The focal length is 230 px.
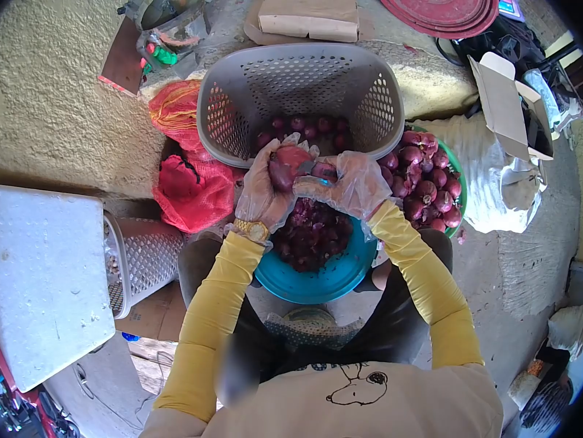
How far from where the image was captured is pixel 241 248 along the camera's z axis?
0.30m

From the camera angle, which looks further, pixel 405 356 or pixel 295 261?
pixel 295 261

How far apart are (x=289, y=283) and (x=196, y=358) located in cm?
47.6

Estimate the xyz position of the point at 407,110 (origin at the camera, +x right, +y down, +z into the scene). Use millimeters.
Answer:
(460, -422, 722)

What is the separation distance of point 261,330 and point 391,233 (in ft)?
0.95

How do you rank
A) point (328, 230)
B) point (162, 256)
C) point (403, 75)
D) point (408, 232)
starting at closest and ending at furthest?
point (408, 232)
point (403, 75)
point (162, 256)
point (328, 230)

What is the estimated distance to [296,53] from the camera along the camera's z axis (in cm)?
45.7

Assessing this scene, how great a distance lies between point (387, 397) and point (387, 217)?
24.6cm

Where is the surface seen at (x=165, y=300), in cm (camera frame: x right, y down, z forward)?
(-50.1, 32.8, 75.9)

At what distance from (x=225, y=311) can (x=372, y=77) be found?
60.7cm

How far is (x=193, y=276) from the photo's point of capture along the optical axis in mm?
330

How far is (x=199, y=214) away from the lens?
0.71 metres

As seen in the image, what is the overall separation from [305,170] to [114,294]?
57.0 centimetres

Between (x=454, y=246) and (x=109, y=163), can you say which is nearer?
(x=109, y=163)

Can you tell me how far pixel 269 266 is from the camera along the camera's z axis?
707 millimetres

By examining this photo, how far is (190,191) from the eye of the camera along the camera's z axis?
27.98 inches

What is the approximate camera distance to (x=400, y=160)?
0.51m

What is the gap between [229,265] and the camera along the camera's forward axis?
0.985 feet

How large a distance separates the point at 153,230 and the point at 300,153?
22.44 inches

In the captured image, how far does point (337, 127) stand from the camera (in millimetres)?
762

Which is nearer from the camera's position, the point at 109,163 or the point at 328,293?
the point at 109,163

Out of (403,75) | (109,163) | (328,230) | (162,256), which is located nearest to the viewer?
(109,163)

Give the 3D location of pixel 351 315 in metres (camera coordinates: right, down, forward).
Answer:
(0.237, 0.372, 0.794)
